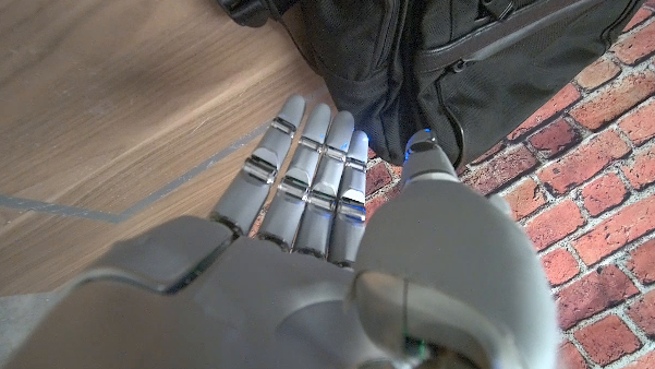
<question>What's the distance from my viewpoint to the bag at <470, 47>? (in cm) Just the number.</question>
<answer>20.0</answer>
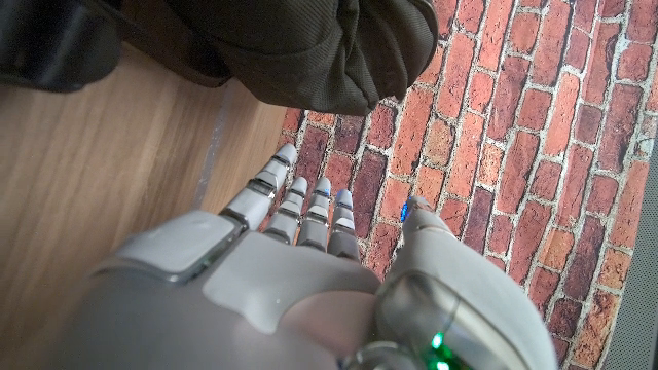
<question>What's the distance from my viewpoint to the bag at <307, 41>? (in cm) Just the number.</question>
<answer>11.3</answer>
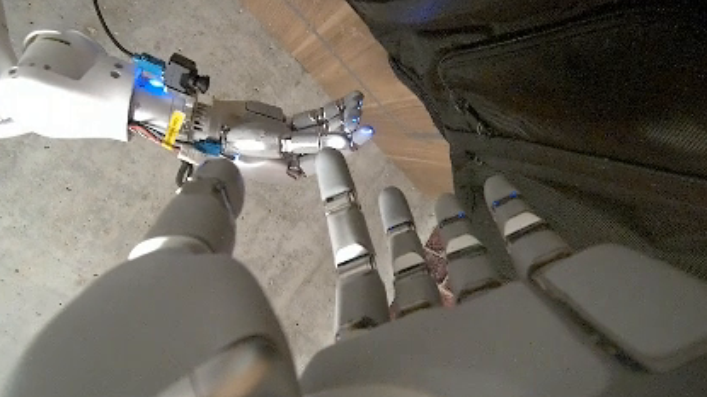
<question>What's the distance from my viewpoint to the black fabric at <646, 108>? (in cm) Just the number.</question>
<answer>19.7</answer>
